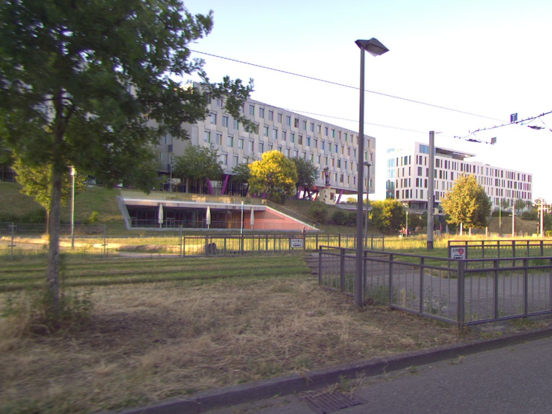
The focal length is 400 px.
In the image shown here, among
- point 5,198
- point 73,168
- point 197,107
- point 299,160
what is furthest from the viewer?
point 299,160

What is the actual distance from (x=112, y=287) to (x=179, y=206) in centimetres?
5823

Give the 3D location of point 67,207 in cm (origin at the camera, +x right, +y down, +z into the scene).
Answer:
(-2501, 13, 5098)

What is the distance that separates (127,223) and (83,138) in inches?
1909

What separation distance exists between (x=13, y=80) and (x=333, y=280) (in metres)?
5.99

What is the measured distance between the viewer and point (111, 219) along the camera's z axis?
51.1 metres

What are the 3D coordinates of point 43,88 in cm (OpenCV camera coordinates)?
(-221, -109, 411)

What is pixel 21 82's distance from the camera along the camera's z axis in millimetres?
4660

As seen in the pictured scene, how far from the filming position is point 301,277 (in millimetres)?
9435

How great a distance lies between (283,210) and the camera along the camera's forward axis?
6792cm

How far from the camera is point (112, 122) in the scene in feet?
13.4

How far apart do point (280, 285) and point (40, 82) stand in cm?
552

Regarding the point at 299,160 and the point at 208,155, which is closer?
the point at 208,155

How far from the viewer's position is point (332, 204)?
257 ft

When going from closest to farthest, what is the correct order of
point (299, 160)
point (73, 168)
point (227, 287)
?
1. point (73, 168)
2. point (227, 287)
3. point (299, 160)

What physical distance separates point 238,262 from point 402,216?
211 feet

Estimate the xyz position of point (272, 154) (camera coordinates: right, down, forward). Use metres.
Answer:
(-0.46, -8.78, 69.99)

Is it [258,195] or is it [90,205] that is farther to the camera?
[258,195]

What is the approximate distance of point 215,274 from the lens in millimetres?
9697

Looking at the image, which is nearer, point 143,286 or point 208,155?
point 143,286

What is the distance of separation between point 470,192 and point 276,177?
102 feet

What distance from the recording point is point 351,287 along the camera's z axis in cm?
756

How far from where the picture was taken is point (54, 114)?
524 cm
